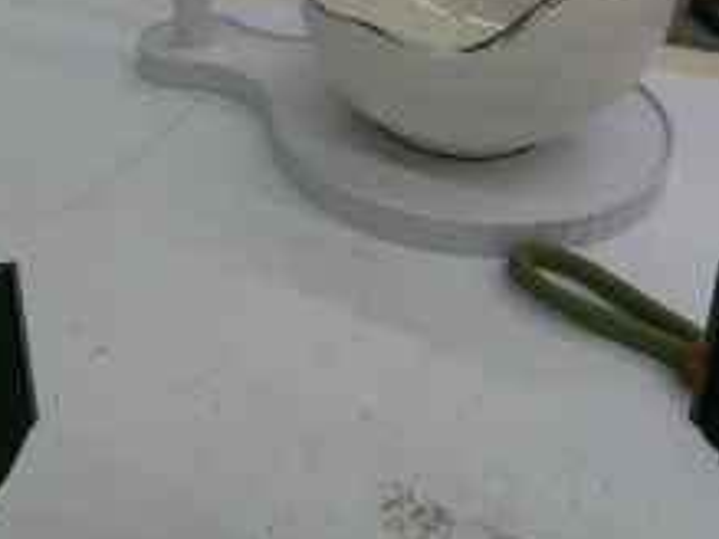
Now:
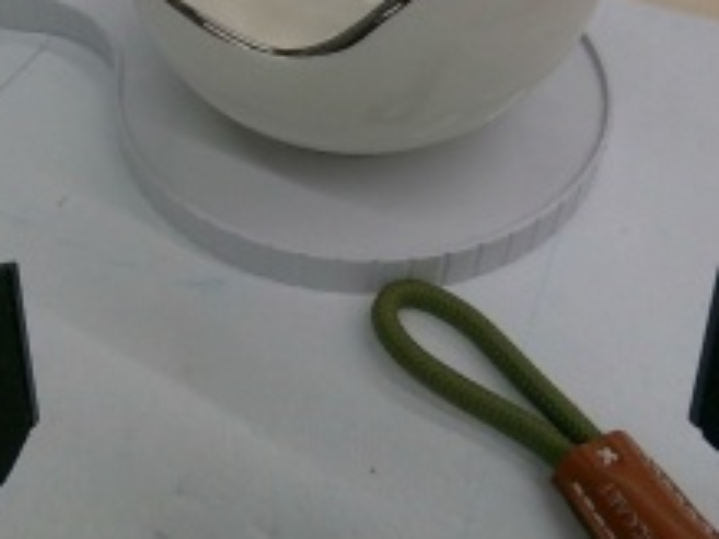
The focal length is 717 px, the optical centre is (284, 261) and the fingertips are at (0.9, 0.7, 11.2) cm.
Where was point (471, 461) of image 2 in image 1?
[607, 365]
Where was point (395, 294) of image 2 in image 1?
[525, 252]
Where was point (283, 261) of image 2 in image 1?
[433, 228]
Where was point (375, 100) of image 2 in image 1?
[503, 97]
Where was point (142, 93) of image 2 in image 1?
[293, 120]
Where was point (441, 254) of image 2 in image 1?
[560, 220]
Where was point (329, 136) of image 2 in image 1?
[464, 128]
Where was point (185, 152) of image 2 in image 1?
[338, 156]
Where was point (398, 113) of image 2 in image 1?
[518, 109]
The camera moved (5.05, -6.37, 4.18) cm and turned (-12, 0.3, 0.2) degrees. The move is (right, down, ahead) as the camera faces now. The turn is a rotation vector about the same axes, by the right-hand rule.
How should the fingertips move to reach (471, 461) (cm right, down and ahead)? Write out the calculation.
Match in image 1: (607, 365)
Lens distortion: small
With the camera's turn undone = (607, 365) rotated by (12, -0.3, -0.2) degrees = (600, 213)
Parallax in y = 213 - 461 = -248 px
Pixels from centre = 213 - 261 = -48 px
Depth = (focal length * move down - pixels from centre * move ahead) / parallax = (717 * (-6.37) - (-48) * 4.18) / (-248) = (-4567.29 - (-200.64)) / (-248) = -4366.65 / (-248) = 17.6 cm
Right of the camera = (x - centre x) * depth / focal length = (471 - 284) * 17.6 / 717 = 4.6 cm
Down from the camera = (y - centre y) * depth / focal length = (461 - 261) * 17.6 / 717 = 4.9 cm
Offset = (right, down, depth) - fingertips = (4.6, 4.9, 17.6) - (0.9, 0.7, 11.2) = (3.7, 4.2, 6.4) cm
Between the fingers? no
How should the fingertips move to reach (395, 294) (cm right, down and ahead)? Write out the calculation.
Match in image 1: (525, 252)
Lens distortion: small
With the camera's turn undone = (525, 252) rotated by (12, -0.3, -0.2) degrees = (527, 98)
Parallax in y = 98 - 294 = -196 px
Pixels from centre = 98 - 261 = -163 px
Depth = (focal length * move down - pixels from centre * move ahead) / parallax = (717 * (-6.37) - (-163) * 4.18) / (-196) = (-4567.29 - (-681.34)) / (-196) = -3885.95 / (-196) = 19.8 cm
Right of the camera = (x - centre x) * depth / focal length = (395 - 284) * 19.8 / 717 = 3.1 cm
Down from the camera = (y - centre y) * depth / focal length = (294 - 261) * 19.8 / 717 = 0.9 cm
Offset = (right, down, depth) - fingertips = (3.1, 0.9, 19.8) - (0.9, 0.7, 11.2) = (2.2, 0.2, 8.6) cm
Between the fingers? no
